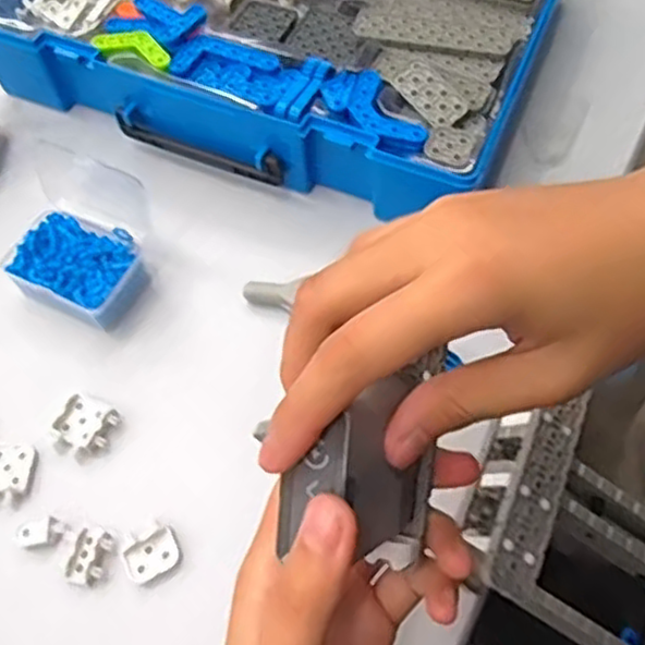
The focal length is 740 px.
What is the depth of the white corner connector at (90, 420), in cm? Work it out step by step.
Edges: (104, 402), (73, 454)
Real span ≈ 3.3 cm
Apparent span = √((104 - 73)² + (454 - 402)²) = 61 px
Distance from the camera = focal length · real span / apparent span = 740 · 3.3 / 61 = 40.0 cm
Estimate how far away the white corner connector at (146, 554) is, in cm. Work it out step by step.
Edges: (124, 568), (177, 538)
Real span ≈ 3.0 cm
Apparent span = √((177 - 124)² + (568 - 538)²) = 61 px
Distance from the camera = focal length · real span / apparent span = 740 · 3.0 / 61 = 36.4 cm
